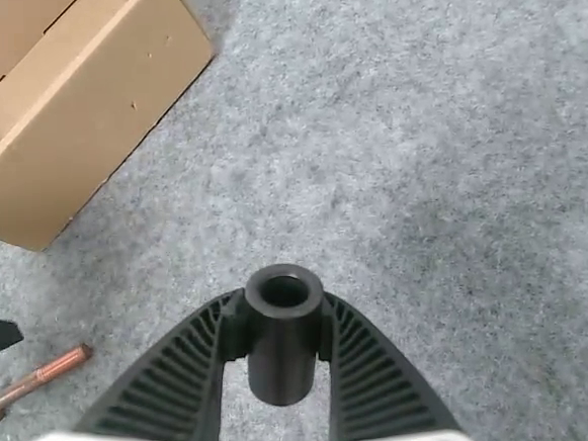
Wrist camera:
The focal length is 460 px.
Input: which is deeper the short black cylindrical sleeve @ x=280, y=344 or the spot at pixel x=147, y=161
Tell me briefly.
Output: The spot at pixel x=147, y=161 is farther.
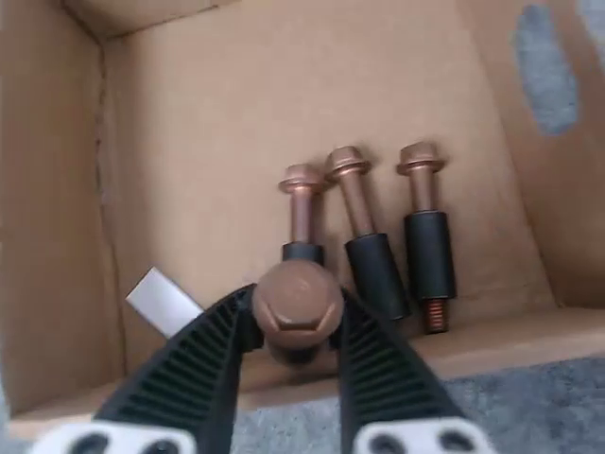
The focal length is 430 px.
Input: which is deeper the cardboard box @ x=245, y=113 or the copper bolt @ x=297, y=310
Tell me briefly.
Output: The cardboard box is farther.
